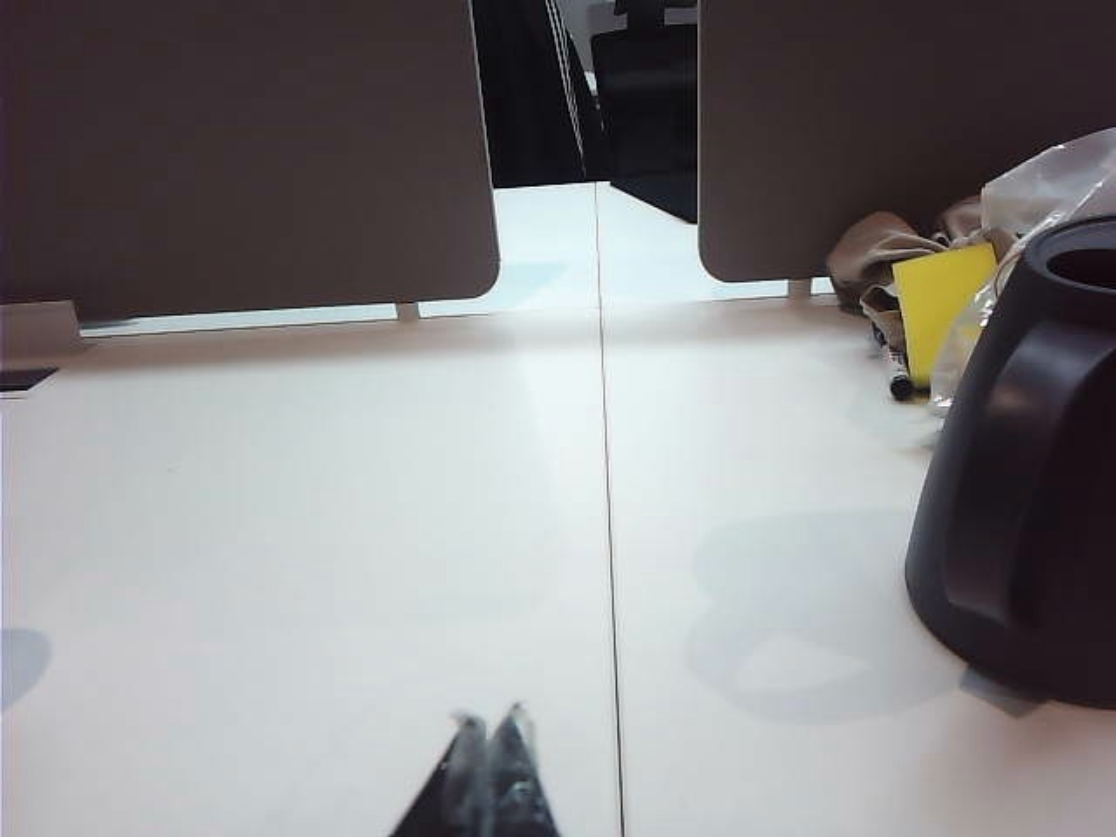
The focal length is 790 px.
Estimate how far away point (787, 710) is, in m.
0.33
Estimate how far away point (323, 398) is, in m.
0.66
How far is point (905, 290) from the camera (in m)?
0.59
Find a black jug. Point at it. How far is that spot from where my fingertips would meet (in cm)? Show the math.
Where the fingertips would meet: pixel (493, 724), depth ~ 9.6 cm
Black jug: pixel (1029, 506), depth ~ 27.9 cm
Ahead = object depth - fingertip depth = 27.9 - 9.6 = 18.3 cm
Right of the fingertips ~ 17.0 cm
Down from the fingertips ~ -0.6 cm
Distance = sqrt(ahead**2 + right**2 + down**2) = sqrt(18.3**2 + 17.0**2 + (-0.6)**2) = 25.0 cm
